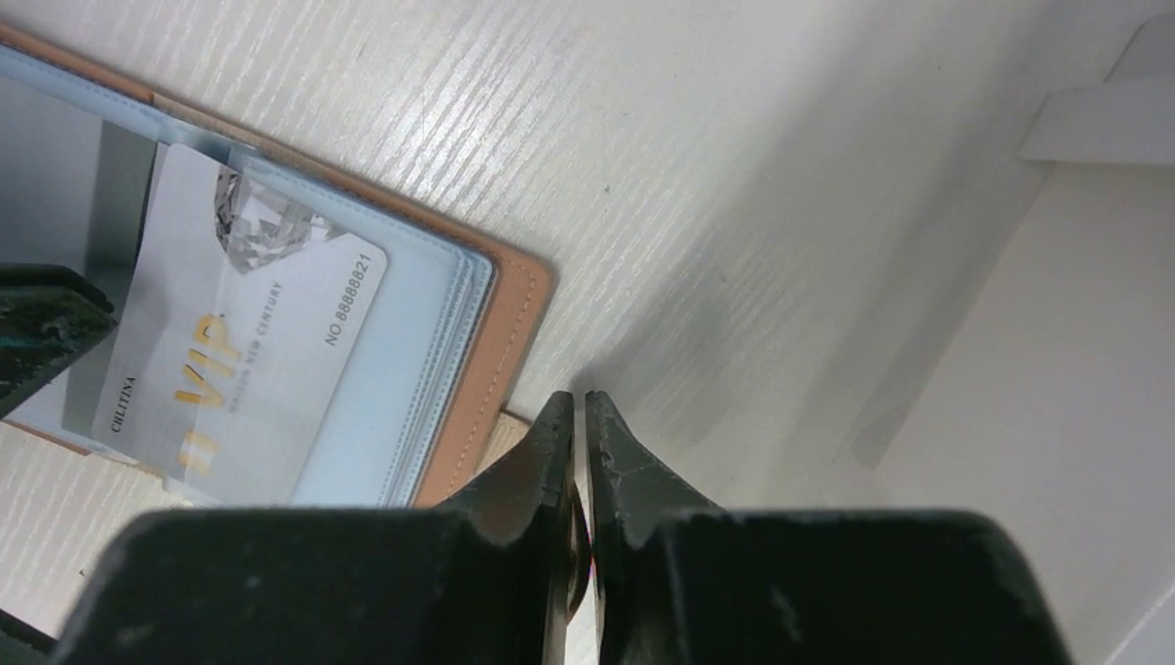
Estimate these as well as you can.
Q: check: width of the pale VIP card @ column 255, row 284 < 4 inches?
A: Yes
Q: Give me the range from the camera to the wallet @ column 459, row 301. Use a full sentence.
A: The depth of the wallet @ column 459, row 301 is 5.8 inches.
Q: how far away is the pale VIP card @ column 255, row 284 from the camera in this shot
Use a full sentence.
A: The distance between the lens and the pale VIP card @ column 255, row 284 is 5.7 inches.
